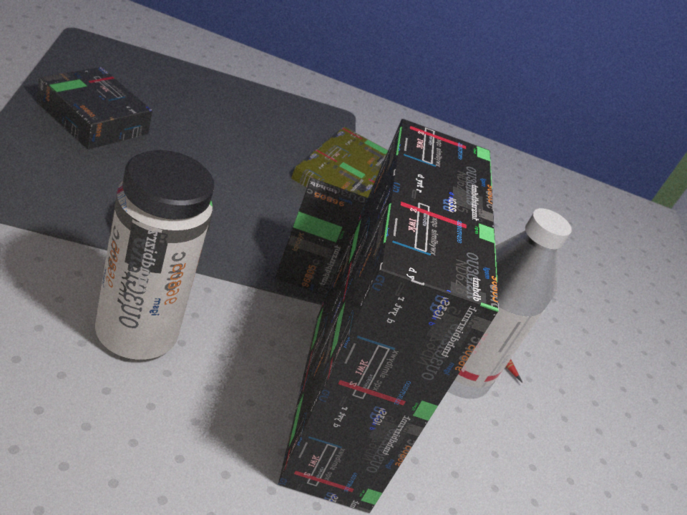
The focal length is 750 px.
Of pixel (364, 131) and pixel (298, 177), the lower depth value goes to pixel (298, 177).
Of pixel (563, 252) and the box at (94, 106), the lower depth value goes to the box at (94, 106).
Of the jar at (153, 252) and the bottle at (517, 299), the lower depth value goes to the jar.
Of pixel (436, 0) and pixel (590, 506), the lower depth value goes to pixel (590, 506).
